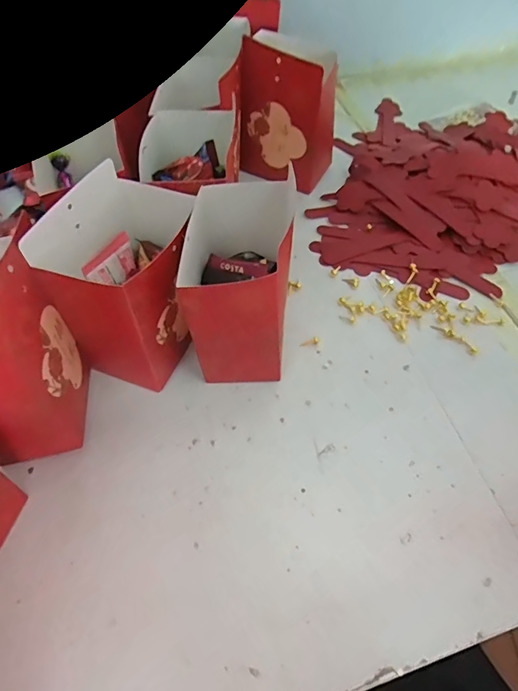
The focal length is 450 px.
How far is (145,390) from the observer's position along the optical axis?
384 mm

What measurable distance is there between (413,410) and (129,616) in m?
0.261

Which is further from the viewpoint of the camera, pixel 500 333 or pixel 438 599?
pixel 500 333

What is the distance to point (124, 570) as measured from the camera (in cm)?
30.9

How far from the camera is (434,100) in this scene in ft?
2.153

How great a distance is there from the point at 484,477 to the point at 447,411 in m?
0.058

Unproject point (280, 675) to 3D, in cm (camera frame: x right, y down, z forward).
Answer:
(1.3, 20.3, 27.6)

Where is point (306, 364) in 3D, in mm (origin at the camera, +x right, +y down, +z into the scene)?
(43, 17, 403)

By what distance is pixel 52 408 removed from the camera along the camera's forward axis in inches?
12.17

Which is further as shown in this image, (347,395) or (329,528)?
(347,395)

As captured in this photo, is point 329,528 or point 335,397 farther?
point 335,397

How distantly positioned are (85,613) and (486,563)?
0.273 m

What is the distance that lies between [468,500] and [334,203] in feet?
1.119

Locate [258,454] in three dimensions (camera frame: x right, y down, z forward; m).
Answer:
(-0.001, 0.086, 0.355)

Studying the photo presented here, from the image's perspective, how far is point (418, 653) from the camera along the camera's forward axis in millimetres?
282

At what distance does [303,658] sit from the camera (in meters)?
0.280

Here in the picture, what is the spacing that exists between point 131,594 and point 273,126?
45.5cm

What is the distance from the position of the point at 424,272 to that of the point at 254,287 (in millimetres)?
241

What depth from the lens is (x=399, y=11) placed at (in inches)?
40.32

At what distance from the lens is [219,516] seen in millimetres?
328

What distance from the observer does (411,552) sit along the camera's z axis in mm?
316

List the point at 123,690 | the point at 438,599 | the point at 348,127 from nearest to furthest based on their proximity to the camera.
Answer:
the point at 123,690, the point at 438,599, the point at 348,127

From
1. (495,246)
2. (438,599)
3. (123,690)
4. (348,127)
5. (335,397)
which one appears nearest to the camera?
(123,690)
